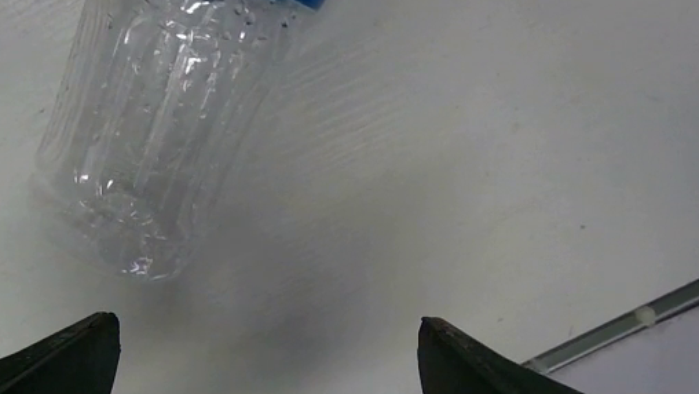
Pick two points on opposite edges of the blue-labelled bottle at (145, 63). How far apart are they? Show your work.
Actual size: about 6.9 cm
Edges: (76, 34), (256, 110)
Size in the image = sqrt((256 - 76)^2 + (110 - 34)^2) = 195 px
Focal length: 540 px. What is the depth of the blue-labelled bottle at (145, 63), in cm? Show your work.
Distance from the camera = focal length * actual size / size in the image = 540 * 6.9 / 195 = 19.1 cm
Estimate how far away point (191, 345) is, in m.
0.256
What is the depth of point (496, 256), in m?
0.263
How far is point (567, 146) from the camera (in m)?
0.242
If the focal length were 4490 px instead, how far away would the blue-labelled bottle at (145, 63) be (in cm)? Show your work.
Distance from the camera = focal length * actual size / size in the image = 4490 * 6.9 / 195 = 158.9 cm
